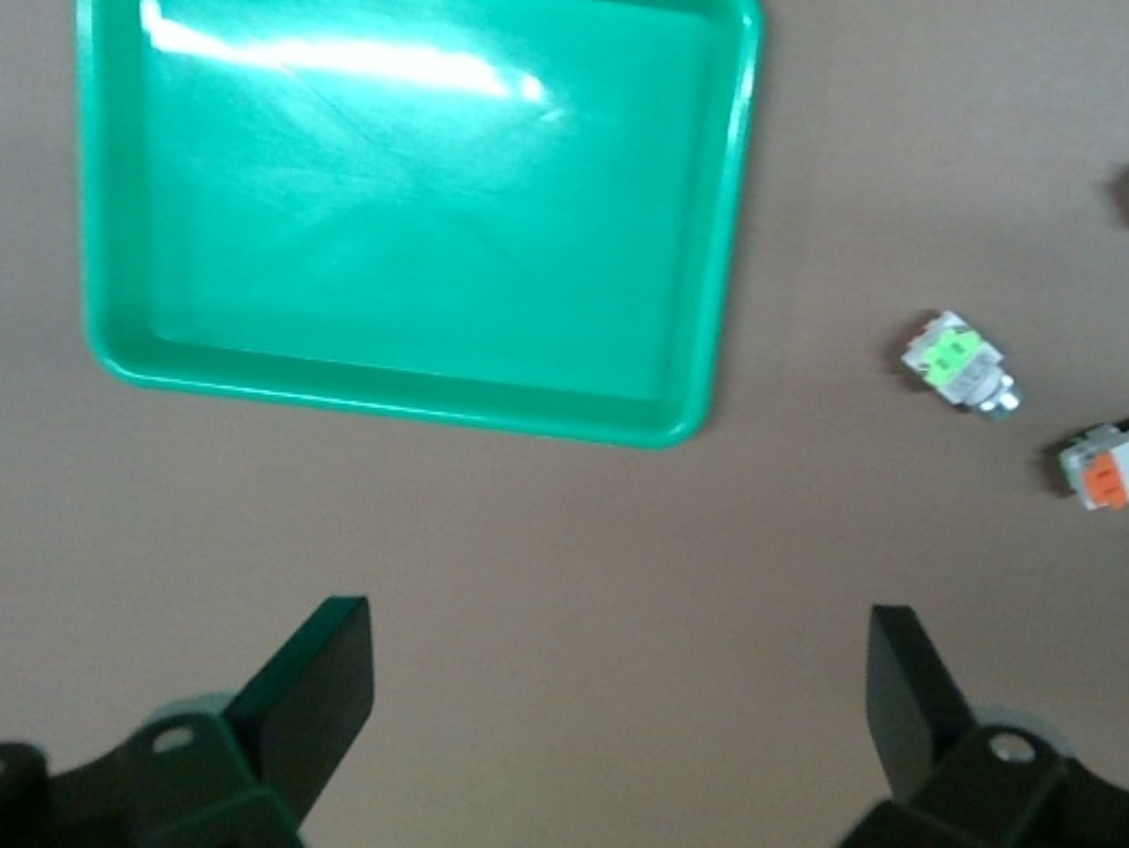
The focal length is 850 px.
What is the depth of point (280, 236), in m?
0.464
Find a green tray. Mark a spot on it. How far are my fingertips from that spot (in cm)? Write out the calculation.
Where the fingertips would meet: at (620, 653), depth ≈ 16.4 cm
Green tray: at (408, 171), depth ≈ 45.7 cm
Ahead = object depth - fingertip depth = 45.7 - 16.4 = 29.3 cm
Right of the fingertips ≈ -13.3 cm
Down from the fingertips ≈ -15.1 cm
Distance = sqrt(ahead^2 + right^2 + down^2) = sqrt(29.3^2 + (-13.3)^2 + (-15.1)^2) = 35.5 cm
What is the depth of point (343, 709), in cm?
14.0
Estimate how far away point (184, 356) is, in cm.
47.1
